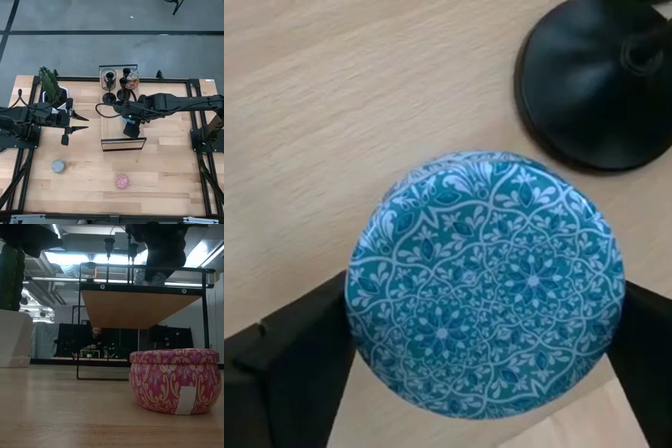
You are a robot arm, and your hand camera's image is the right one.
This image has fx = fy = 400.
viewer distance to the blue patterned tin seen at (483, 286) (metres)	0.08
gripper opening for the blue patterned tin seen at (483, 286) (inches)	2
